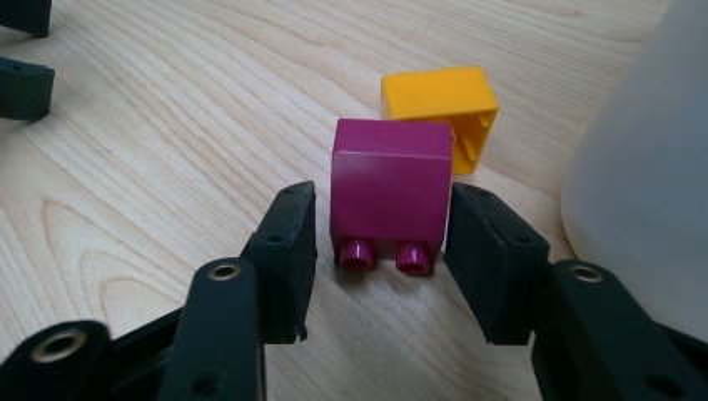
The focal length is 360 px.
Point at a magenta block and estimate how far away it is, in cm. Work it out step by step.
Location: (389, 191)
Edges: (331, 194), (450, 199)
Size in the image = √((450 − 331)² + (199 − 194)²) = 119 px
True size ≈ 2.7 cm
Depth = focal length × true size / size in the image = 360 × 2.7 / 119 = 8.2 cm
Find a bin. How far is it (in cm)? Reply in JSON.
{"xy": [642, 192], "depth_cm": 7.1}
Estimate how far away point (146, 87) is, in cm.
16.4
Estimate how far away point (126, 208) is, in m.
0.129
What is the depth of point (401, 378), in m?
0.096
